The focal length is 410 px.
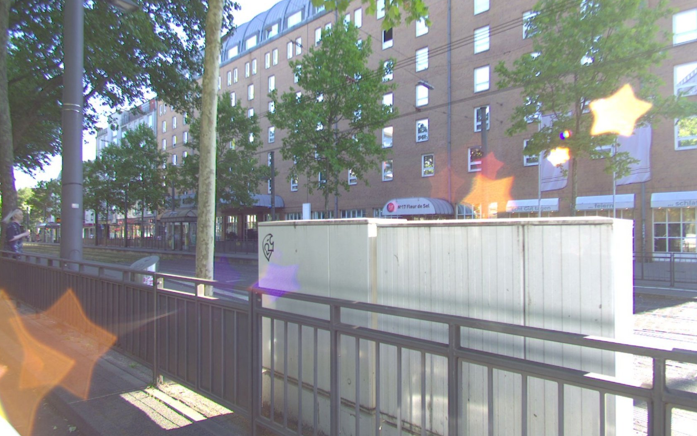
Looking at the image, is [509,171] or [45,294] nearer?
[45,294]

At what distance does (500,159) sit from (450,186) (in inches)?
159

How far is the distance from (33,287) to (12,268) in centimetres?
164

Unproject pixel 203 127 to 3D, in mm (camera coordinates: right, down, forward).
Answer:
(-1470, -894, 4172)

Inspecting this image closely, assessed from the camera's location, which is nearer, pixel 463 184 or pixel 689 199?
pixel 689 199

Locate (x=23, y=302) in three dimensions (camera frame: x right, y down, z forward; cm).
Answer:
(-547, 139, 676)

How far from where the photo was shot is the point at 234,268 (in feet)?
66.8

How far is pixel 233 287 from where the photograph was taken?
12.7 m

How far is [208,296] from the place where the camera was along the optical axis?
31.1ft

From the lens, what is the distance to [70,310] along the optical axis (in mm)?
5830

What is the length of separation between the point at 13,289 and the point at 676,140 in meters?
29.0

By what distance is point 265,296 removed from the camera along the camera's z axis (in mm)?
10893

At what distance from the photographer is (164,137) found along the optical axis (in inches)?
2482

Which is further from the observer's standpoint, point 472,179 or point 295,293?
point 472,179

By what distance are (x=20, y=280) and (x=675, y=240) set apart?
3404 centimetres

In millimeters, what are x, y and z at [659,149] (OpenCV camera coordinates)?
(16905, -3631, 23406)

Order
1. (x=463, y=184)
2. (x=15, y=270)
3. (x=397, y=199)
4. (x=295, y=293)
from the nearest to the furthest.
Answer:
(x=15, y=270) → (x=295, y=293) → (x=463, y=184) → (x=397, y=199)

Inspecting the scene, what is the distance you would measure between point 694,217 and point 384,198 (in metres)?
19.8

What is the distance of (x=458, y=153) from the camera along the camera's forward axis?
3098cm

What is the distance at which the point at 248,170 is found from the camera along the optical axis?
29215 millimetres

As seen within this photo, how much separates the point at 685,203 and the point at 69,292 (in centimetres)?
2717

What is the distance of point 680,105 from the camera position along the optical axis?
11.9 metres

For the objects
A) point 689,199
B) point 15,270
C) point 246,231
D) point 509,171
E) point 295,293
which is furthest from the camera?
point 246,231
